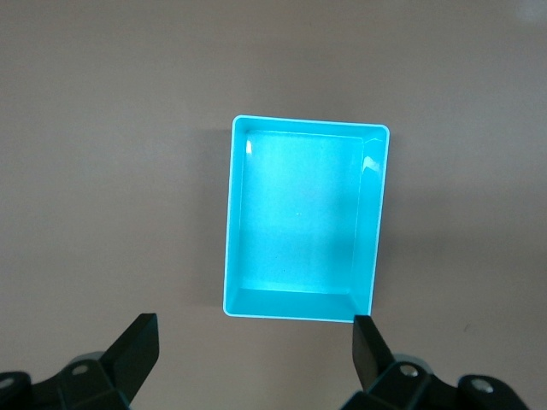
Q: Determine the additional camera distance of the blue container at <249, 214> over point <70, 393>.
A. 52.6 cm
B. 28.3 cm
C. 15.2 cm
A: A
Q: the depth at point <34, 91>?
A. 58.6 cm
B. 26.7 cm
C. 12.2 cm
A: A
Q: I'd like the distance from the camera to point <315, 339>.
A. 42.0 cm
B. 65.1 cm
C. 27.0 cm
D. 17.4 cm
A: B
Q: Can you tell how far point <251, 336> is from the camera?
A. 136.0 cm
B. 30.8 cm
C. 285.6 cm
D. 64.8 cm
A: D
